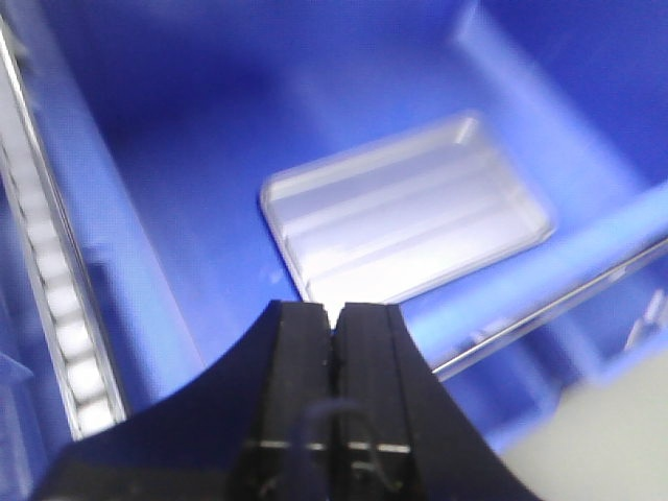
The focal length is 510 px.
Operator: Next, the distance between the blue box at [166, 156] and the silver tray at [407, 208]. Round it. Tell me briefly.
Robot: Estimated: 23 centimetres.
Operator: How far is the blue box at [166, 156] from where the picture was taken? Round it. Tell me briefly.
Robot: The camera is 48 centimetres from the blue box at [166, 156].
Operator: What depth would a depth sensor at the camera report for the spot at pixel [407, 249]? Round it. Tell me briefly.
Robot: Roughly 46 centimetres from the viewpoint.
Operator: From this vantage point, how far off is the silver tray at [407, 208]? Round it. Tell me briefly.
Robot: Maybe 48 centimetres.
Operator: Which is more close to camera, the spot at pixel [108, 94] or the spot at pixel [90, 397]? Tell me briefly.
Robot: the spot at pixel [90, 397]
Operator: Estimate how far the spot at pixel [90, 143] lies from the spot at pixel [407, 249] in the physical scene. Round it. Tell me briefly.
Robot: roughly 28 centimetres
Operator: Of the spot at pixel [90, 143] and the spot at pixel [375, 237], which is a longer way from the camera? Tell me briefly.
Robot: The spot at pixel [375, 237] is more distant.
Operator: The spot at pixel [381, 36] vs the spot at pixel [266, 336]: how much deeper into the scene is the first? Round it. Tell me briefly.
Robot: I'd say 47 centimetres.
